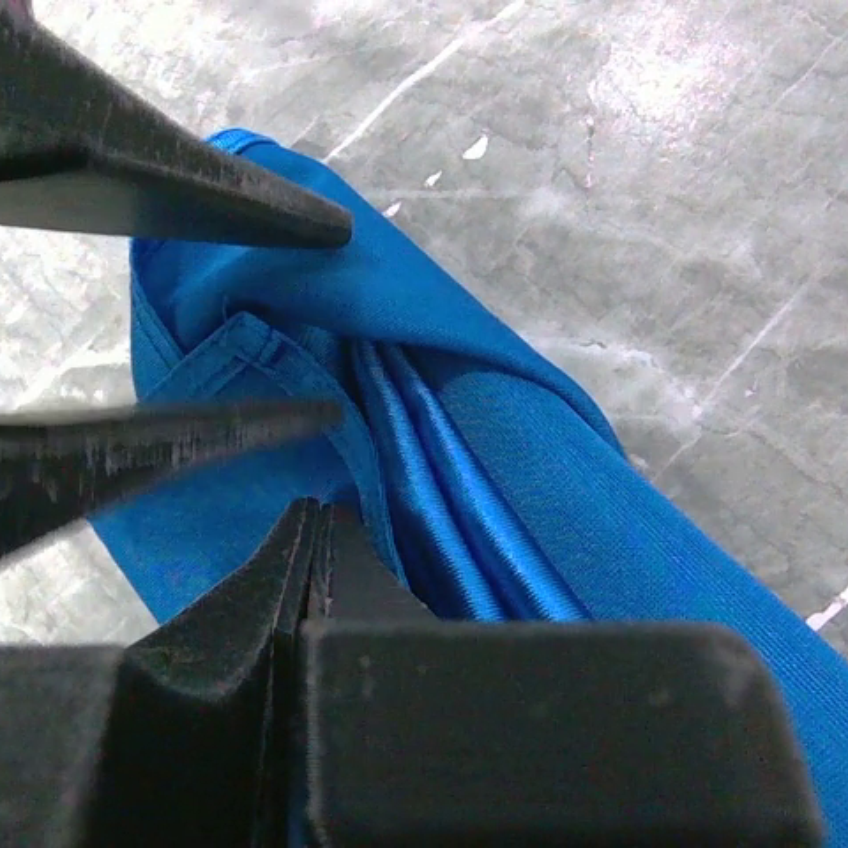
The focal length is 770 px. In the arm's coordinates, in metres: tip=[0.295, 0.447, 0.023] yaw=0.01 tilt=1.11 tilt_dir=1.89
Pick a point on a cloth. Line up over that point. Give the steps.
Cloth: pixel (520, 525)
Spot straight below the gripper: (325, 516)
Error right in the picture: about 0.041 m
Error up in the picture: about -0.002 m
Picture right, in the arm's axes = (cos(yaw), sin(yaw)) = (cos(0.01), sin(0.01)) = (1.000, 0.010)
Picture up, in the arm's axes = (-sin(yaw), cos(yaw)) = (-0.010, 1.000)
Move = error right * picture right + error up * picture up = 0.041 * (1.000, 0.010) + (-0.002) * (-0.010, 1.000) = (0.041, -0.002) m
New position = tip + move = (0.295, 0.447) + (0.041, -0.002) = (0.336, 0.445) m
Length of the move = sqrt(0.041^2 + (-0.002)^2) = 0.041 m
Lined up before the move (within 0.02 m)? 0.041 >= 0.02, so no
